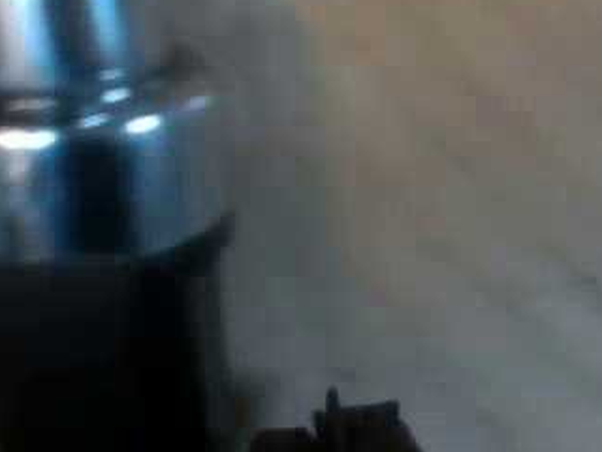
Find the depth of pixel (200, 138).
Roughly 101mm.
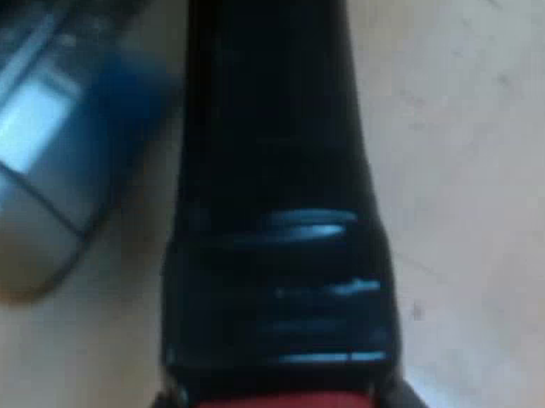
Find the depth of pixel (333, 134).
Roughly 106mm.
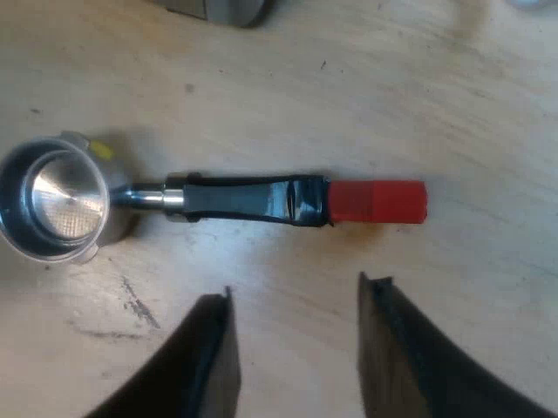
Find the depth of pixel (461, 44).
Roughly 279mm.
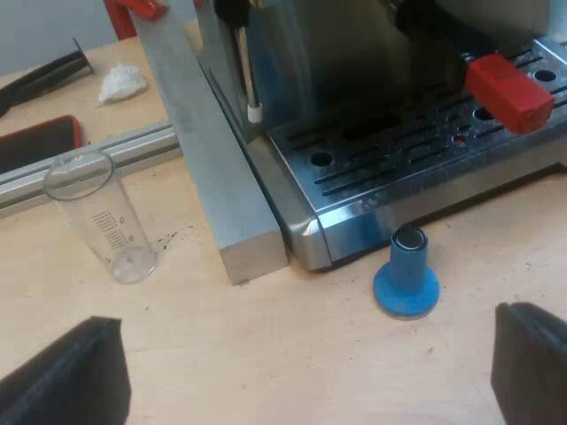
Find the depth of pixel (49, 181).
Roughly 406mm.
